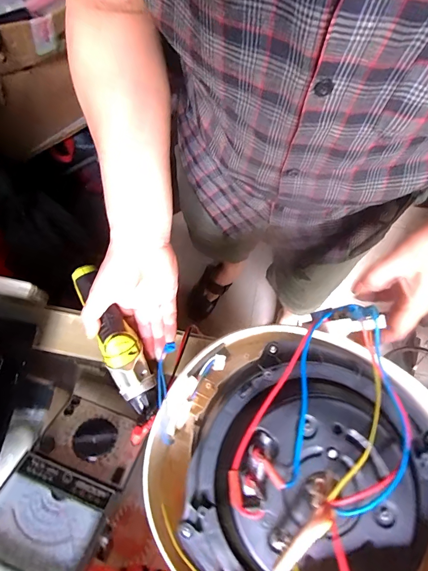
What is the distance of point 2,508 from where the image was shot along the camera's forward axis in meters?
0.320

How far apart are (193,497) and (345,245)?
0.383 meters

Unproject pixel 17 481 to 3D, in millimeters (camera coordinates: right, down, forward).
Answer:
(-196, 196, 337)

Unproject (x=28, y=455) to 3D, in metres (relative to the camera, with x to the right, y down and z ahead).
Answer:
(-0.193, 0.178, 0.352)

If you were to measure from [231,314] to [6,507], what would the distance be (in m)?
1.041

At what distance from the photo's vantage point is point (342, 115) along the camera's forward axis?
0.255 meters

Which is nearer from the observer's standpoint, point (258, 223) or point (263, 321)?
point (258, 223)

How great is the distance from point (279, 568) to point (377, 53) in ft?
1.097

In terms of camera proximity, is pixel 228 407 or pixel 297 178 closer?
pixel 228 407

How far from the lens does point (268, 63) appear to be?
0.241 m

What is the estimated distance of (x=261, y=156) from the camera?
0.329m

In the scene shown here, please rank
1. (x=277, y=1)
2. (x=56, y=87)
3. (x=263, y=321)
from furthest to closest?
(x=263, y=321) > (x=56, y=87) > (x=277, y=1)

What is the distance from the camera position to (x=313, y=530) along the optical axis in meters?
0.228

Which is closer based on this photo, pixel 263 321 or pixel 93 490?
pixel 93 490

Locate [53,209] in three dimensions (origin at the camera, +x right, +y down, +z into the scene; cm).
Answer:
(-39.5, -18.6, 83.1)

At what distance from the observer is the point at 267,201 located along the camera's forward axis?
1.464 feet

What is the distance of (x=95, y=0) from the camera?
0.313 m

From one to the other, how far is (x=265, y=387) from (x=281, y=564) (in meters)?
0.118

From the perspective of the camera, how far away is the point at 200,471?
27.6cm

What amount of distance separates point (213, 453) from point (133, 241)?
222mm

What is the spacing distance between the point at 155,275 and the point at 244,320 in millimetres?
962

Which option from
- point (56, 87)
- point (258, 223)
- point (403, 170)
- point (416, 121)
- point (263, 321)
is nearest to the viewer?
point (416, 121)

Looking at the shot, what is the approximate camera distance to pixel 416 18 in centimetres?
18.3
